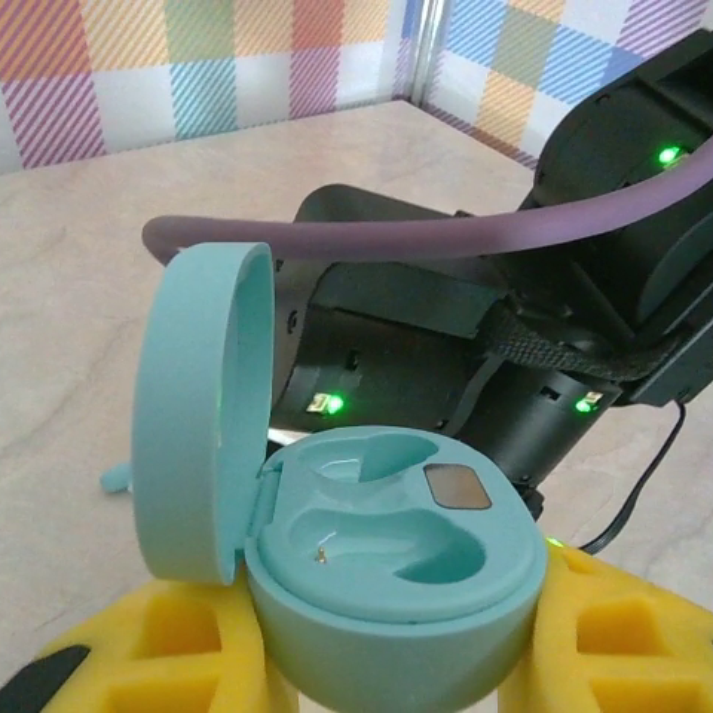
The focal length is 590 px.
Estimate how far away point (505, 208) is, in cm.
70.9
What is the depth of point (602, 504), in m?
0.41
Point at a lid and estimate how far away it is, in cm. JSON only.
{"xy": [205, 363], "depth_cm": 5.3}
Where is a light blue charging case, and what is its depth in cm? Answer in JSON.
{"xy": [391, 550], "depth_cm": 7.6}
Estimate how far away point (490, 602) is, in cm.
6.2
